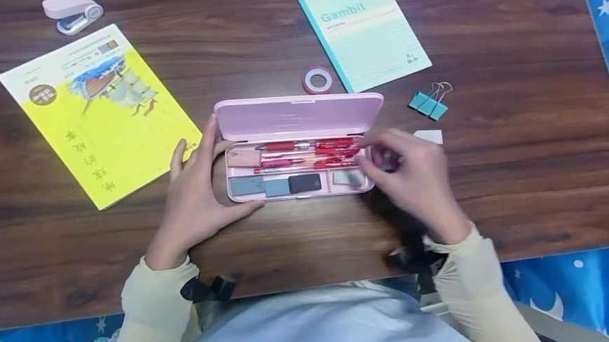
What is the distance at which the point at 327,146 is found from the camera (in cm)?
47.4

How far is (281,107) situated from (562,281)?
0.657 meters

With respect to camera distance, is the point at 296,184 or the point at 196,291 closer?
the point at 196,291

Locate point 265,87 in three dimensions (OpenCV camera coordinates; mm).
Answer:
(-57, -137, 487)

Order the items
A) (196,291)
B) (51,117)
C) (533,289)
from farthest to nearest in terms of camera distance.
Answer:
1. (533,289)
2. (51,117)
3. (196,291)

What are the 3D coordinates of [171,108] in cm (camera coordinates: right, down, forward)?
(-18.4, -9.7, 46.0)

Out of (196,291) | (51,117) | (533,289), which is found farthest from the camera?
(533,289)

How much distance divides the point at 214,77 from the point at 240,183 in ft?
0.590

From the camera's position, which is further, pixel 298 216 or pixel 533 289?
pixel 533 289

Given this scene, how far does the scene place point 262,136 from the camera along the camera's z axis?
0.460m

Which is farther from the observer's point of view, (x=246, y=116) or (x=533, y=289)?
(x=533, y=289)

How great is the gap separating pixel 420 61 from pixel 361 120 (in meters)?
0.154

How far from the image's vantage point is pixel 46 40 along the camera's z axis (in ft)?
1.504

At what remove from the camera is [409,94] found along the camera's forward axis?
50.4cm

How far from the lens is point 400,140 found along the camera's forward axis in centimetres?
37.5

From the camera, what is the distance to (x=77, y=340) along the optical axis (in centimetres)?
52.1

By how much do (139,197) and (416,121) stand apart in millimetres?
412

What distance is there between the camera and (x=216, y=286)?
1.376ft

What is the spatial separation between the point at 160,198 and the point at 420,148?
1.114 feet

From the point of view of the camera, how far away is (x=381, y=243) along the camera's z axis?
1.550ft

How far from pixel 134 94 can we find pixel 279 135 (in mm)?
211

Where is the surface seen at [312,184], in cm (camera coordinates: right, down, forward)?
(1.1, 2.1, 46.2)

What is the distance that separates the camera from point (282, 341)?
1.211ft
